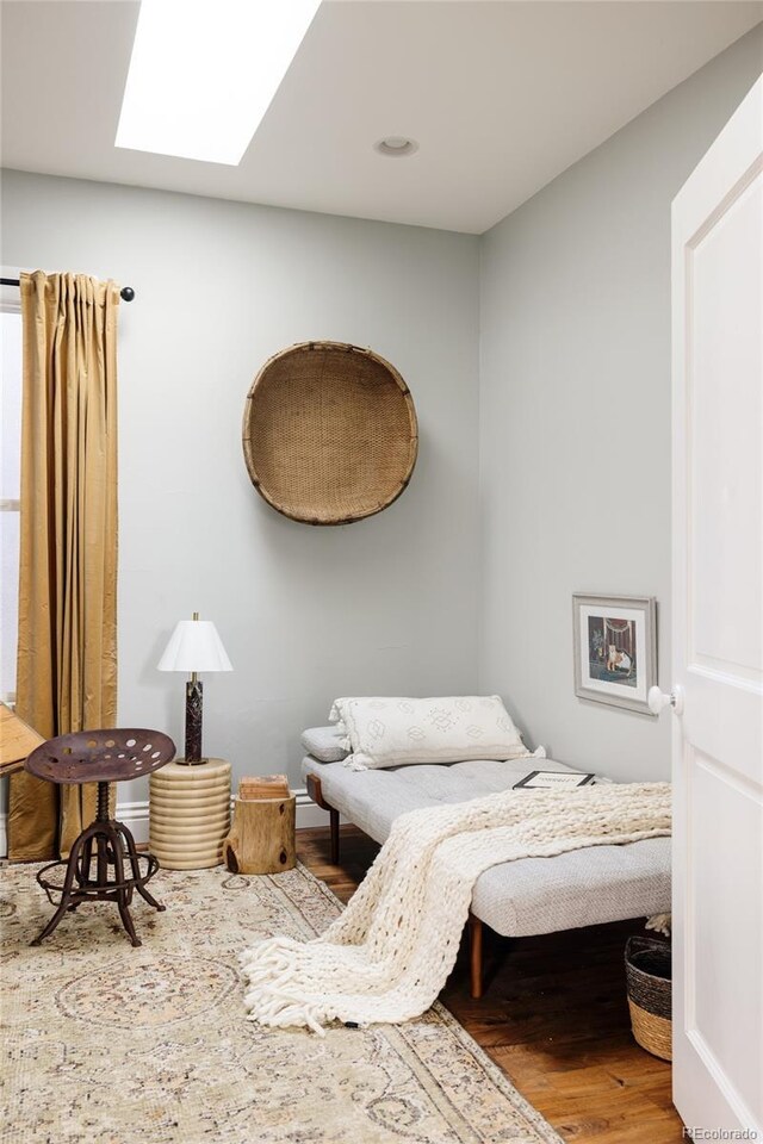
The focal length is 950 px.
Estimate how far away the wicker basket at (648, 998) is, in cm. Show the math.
Opposite edges: (651, 935), (652, 1055)
True size ≈ 28.3 cm
Size in pixels = sqrt((652 - 651)^2 + (1055 - 935)^2) = 120 px
Distance = focal length * true size / size in pixels = 950 * 28.3 / 120 = 224.0 cm
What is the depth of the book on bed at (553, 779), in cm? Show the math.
Opposite edges: (516, 783), (594, 781)
True size ≈ 27.5 cm
Size in pixels = sqrt((594 - 516)^2 + (783 - 781)^2) = 78 px
Distance = focal length * true size / size in pixels = 950 * 27.5 / 78 = 334.9 cm
